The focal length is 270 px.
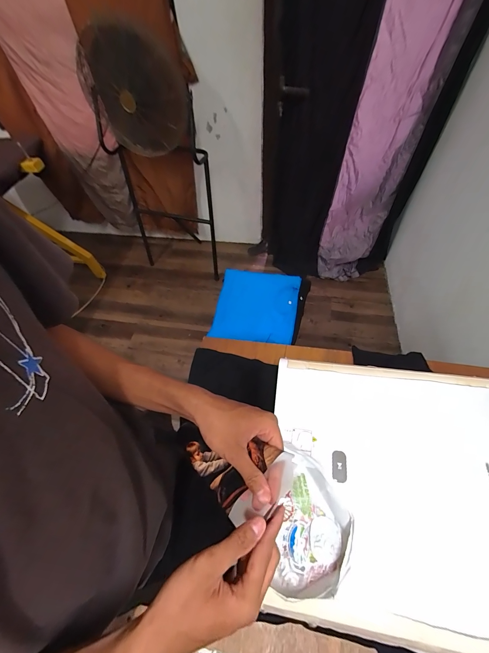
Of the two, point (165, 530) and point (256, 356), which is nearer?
point (165, 530)

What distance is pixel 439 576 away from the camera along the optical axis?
399mm

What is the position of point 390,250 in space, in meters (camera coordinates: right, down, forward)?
(1.090, -0.564, 2.043)

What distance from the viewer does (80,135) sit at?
1.498 metres

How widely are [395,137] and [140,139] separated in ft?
4.457

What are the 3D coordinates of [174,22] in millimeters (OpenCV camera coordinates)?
(-295, -1287, 1164)

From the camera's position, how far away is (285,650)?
18.80 inches

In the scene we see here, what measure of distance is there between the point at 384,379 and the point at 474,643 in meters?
0.365

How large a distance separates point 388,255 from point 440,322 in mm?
608

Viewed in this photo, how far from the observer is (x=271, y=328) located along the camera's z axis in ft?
3.853

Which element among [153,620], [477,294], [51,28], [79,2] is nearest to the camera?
[153,620]

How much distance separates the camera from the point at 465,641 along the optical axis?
0.357 metres

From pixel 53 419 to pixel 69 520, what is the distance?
0.312 ft

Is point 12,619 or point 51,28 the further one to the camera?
point 51,28

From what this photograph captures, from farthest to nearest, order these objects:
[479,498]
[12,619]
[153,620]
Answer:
[479,498]
[153,620]
[12,619]

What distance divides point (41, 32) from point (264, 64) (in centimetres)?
96.9

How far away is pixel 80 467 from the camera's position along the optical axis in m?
0.250

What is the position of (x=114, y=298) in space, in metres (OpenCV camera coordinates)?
(-0.955, -0.203, 2.013)

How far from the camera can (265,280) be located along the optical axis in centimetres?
121.2

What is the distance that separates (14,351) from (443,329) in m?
2.359

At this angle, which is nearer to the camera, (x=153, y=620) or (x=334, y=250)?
(x=153, y=620)

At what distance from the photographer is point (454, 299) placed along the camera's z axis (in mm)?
1859

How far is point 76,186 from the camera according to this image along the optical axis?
5.934ft
